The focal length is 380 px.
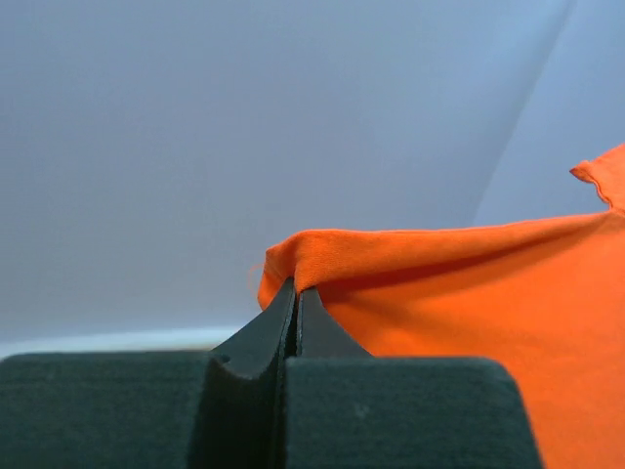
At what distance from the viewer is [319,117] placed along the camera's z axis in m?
0.701

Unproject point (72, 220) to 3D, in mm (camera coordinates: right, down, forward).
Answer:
(-390, -31, 608)

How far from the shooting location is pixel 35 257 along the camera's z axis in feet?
2.006

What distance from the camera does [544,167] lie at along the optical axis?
86.5cm

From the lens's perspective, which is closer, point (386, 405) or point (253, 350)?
point (386, 405)

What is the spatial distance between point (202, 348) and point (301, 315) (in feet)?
2.399

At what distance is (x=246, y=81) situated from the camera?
2.016ft

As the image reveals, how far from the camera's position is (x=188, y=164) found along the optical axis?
644 millimetres

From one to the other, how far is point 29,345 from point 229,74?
22.58 inches

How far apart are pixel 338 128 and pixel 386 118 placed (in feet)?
0.354

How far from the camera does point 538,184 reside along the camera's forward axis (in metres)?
0.887

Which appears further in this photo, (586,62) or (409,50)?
(586,62)

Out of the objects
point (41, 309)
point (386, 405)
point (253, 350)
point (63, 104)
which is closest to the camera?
point (386, 405)

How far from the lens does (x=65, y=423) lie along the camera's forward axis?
0.030 meters

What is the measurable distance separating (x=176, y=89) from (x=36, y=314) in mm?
456

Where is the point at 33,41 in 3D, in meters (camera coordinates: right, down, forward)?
(-0.359, -0.252, 0.482)

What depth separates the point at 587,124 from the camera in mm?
783
